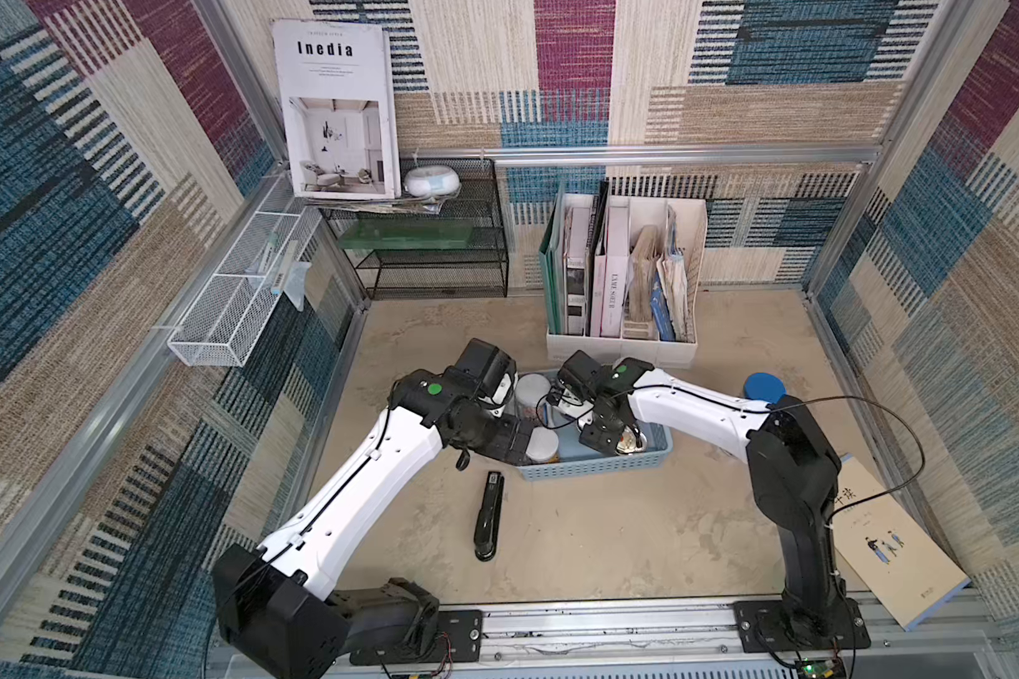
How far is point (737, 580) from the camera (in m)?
0.807
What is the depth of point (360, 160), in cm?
81.0
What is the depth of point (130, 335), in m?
0.615
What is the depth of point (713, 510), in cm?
88.2
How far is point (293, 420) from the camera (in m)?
0.972
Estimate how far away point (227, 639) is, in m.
0.426
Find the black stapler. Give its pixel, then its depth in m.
(487, 528), 0.819 m
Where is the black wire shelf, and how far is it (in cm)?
(443, 234), 104.8 cm
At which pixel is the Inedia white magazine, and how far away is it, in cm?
(337, 78), 77.4 cm
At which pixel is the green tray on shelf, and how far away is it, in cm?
(426, 234), 104.1 cm
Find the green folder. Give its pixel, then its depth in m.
(551, 251), 0.867 m
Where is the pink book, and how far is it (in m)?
(610, 284), 0.977 m
